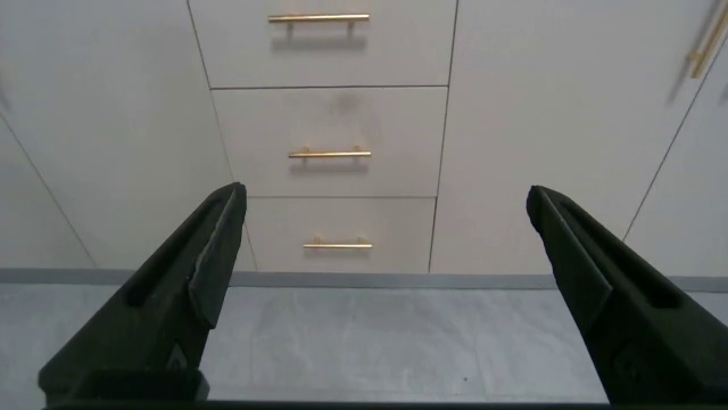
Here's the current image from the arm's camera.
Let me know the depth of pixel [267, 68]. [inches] Its depth is about 23.4 in.
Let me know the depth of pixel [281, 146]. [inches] Its depth is about 26.5 in.
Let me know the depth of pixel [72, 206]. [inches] Its depth is about 31.6 in.
